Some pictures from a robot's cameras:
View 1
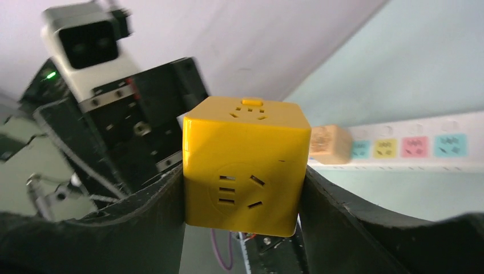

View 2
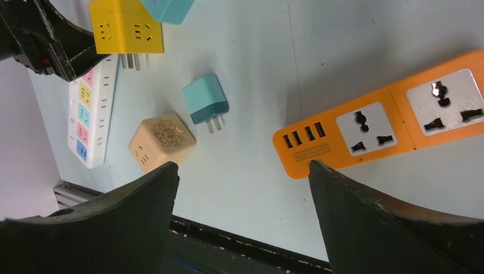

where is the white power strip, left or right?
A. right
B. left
B
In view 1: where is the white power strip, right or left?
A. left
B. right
B
